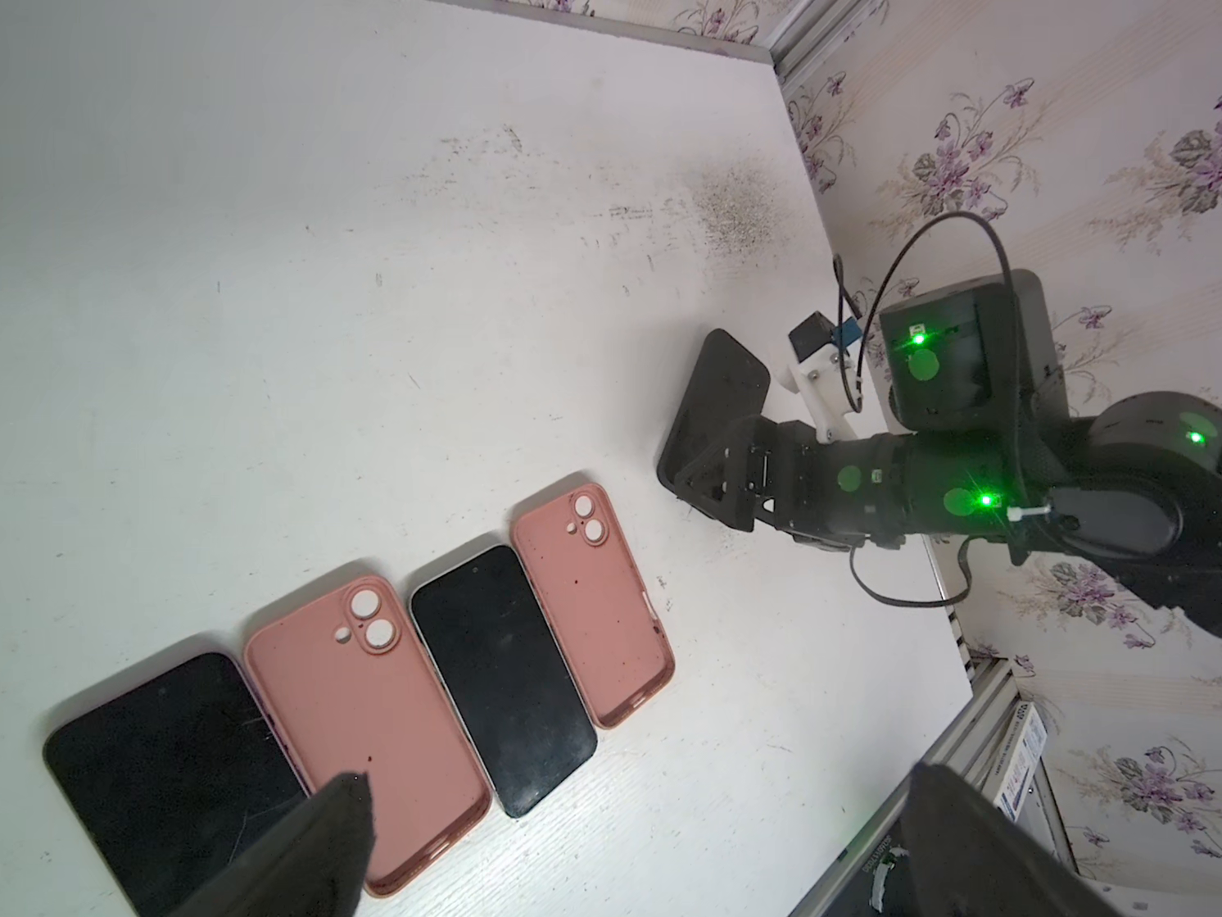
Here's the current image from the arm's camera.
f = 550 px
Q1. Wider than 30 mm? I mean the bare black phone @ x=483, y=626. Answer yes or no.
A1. Yes

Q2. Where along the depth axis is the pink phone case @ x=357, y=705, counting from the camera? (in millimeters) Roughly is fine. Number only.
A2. 302

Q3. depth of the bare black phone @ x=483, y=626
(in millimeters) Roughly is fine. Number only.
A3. 340

